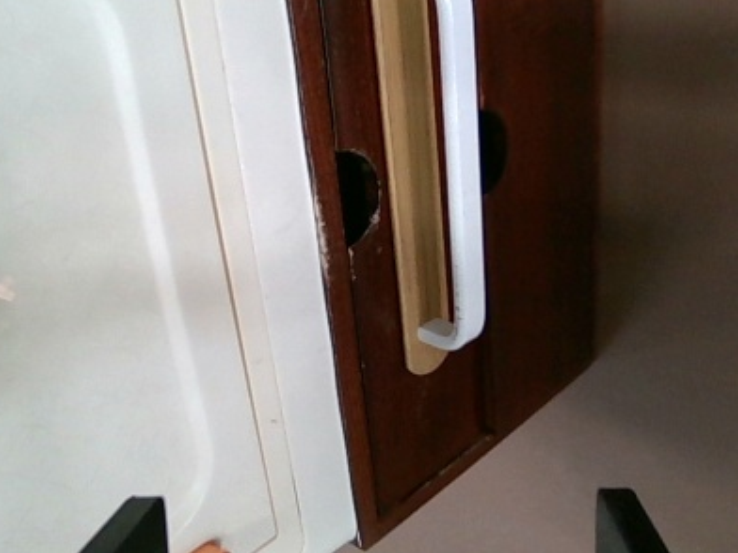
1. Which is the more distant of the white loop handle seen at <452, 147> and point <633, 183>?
Point <633, 183>.
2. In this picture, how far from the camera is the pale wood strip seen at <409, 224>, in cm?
31.8 centimeters.
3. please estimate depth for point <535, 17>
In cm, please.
34.0 centimeters.
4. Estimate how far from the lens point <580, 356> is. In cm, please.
45.4 centimeters.
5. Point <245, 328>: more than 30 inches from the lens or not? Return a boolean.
False
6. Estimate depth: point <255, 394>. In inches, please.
11.4 inches.
